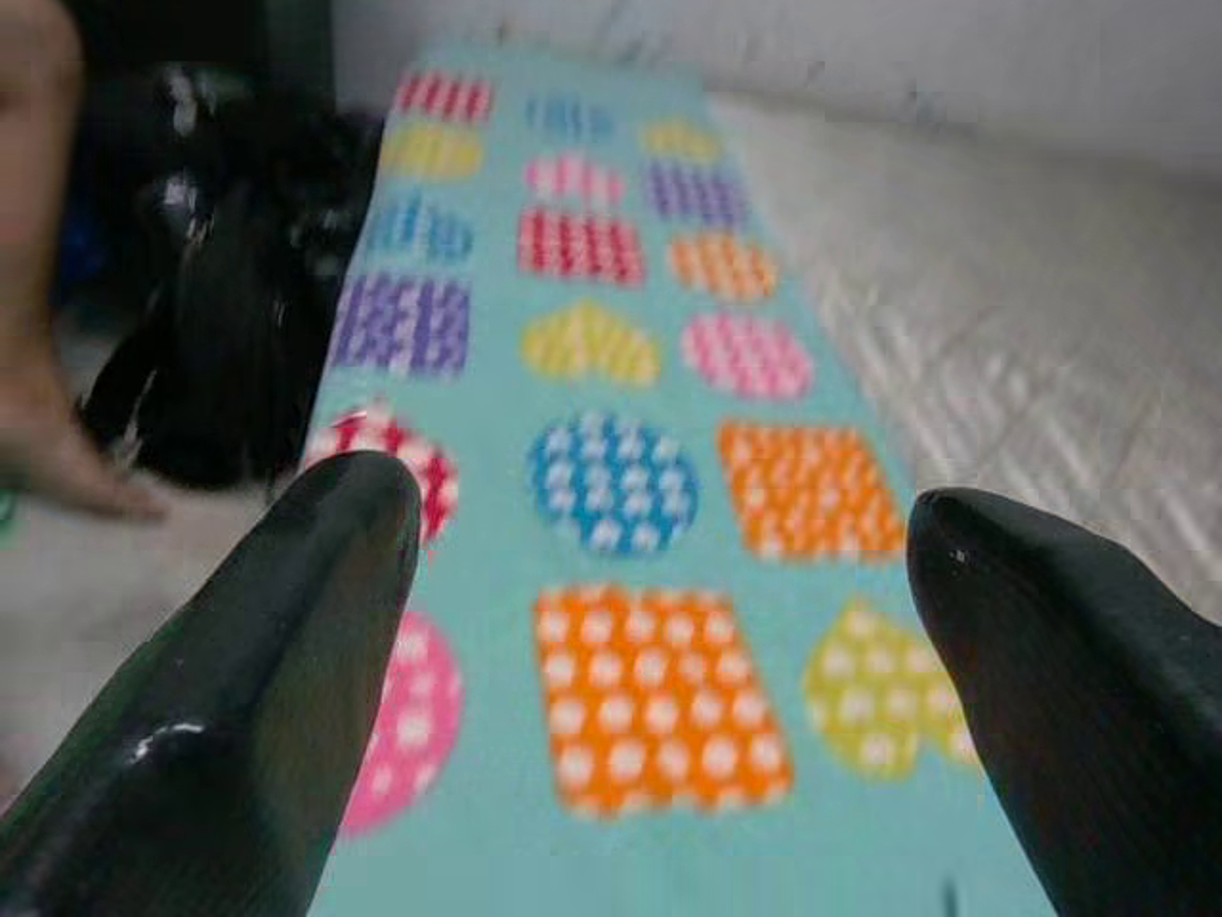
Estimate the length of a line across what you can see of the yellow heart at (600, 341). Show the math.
Actual size ≈ 12.1 cm
Endpoints: (524, 333), (657, 348)
Size in the image = √((657 - 524)² + (348 - 333)²) = 134 px
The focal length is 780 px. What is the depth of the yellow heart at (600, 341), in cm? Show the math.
Distance from the camera = focal length · actual size / size in the image = 780 · 12.1 / 134 = 70.4 cm
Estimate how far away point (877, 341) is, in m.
0.819
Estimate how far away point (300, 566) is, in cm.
7.1
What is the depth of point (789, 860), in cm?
39.8
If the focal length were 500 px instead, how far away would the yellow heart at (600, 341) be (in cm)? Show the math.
Distance from the camera = focal length · actual size / size in the image = 500 · 12.1 / 134 = 45.1 cm
